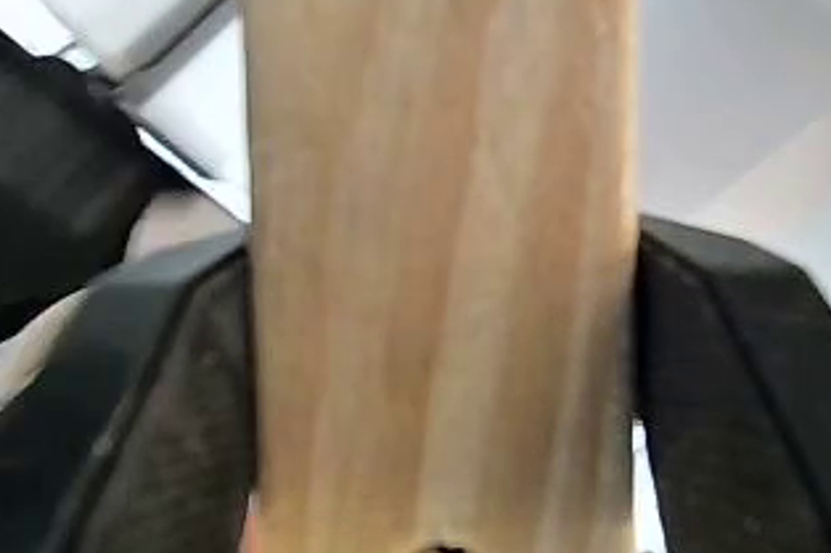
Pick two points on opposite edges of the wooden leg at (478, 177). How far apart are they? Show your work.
Real size: about 3.7 cm
Endpoints: (255, 177), (628, 177)
Apparent size = 628 - 255 = 373 px
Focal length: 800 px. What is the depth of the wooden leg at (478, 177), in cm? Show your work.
Depth = focal length * real size / apparent size = 800 * 3.7 / 373 = 7.9 cm
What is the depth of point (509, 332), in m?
0.081
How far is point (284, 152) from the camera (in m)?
0.080
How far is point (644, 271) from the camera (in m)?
0.082
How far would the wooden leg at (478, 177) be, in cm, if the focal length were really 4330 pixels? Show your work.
Depth = focal length * real size / apparent size = 4330 * 3.7 / 373 = 43.0 cm
